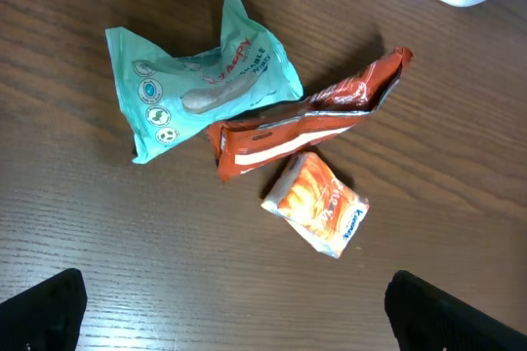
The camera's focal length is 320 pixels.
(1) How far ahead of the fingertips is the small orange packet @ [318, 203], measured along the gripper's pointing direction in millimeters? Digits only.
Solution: 124
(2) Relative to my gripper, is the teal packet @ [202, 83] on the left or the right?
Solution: left
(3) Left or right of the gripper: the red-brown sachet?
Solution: right
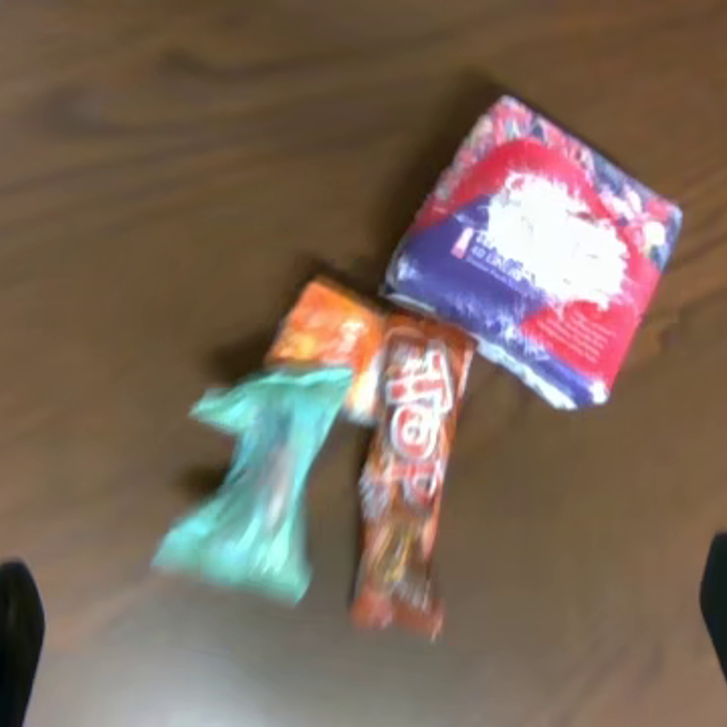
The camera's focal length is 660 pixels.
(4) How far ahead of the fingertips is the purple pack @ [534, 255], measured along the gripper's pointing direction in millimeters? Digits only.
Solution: 265
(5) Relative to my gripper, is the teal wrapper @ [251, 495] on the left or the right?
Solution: left
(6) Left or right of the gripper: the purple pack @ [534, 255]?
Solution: right
